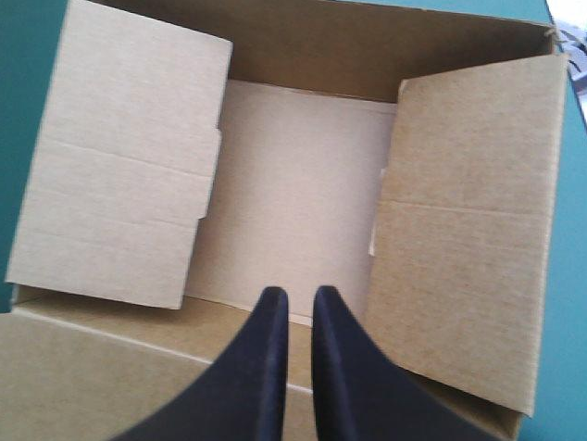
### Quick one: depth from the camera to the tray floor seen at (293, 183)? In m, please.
Approximately 0.367 m

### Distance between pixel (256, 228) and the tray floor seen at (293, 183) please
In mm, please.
Approximately 46 mm

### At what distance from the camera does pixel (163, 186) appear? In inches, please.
Approximately 10.6 in

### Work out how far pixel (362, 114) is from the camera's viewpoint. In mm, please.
Approximately 367 mm

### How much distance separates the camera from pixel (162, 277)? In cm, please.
Approximately 26.8 cm

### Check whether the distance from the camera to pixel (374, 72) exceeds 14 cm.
Yes

